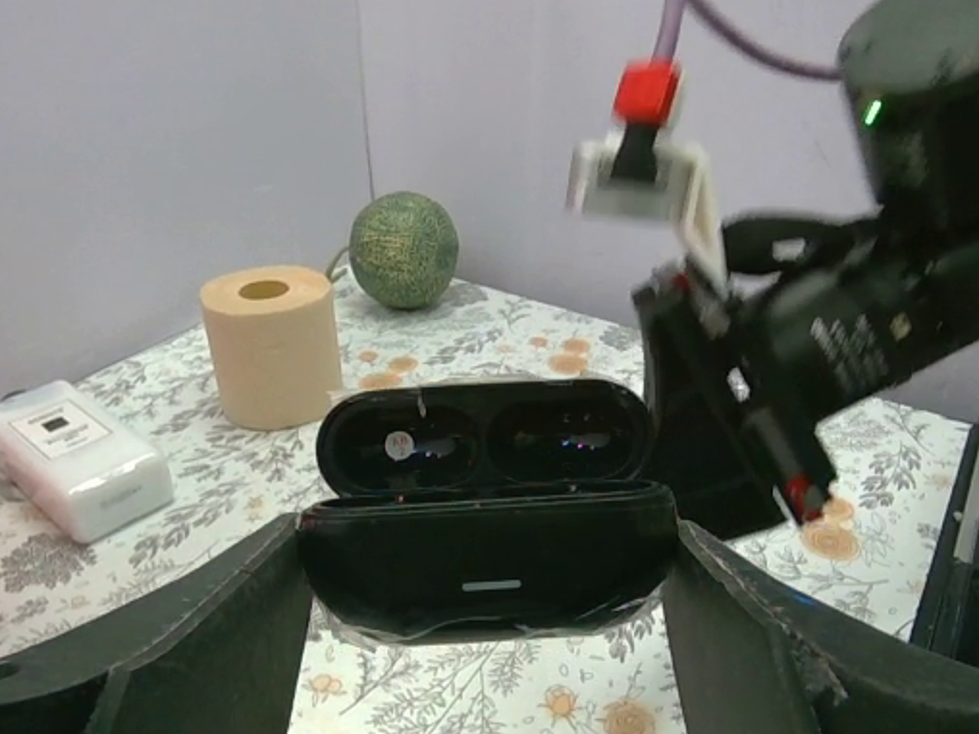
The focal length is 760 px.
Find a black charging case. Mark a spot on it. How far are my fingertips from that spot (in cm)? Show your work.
Where the fingertips would meet: pixel (488, 536), depth ~ 14.9 cm
Black charging case: pixel (496, 515), depth ~ 12.7 cm
Forward = object depth - fingertip depth = 12.7 - 14.9 = -2.2 cm
Right of the fingertips ~ 0.1 cm
Down from the fingertips ~ -0.6 cm
Total distance = sqrt(forward**2 + right**2 + down**2) = sqrt((-2.2)**2 + 0.1**2 + (-0.6)**2) = 2.3 cm
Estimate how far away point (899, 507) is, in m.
0.563
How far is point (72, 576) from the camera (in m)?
0.491
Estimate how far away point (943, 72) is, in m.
0.202
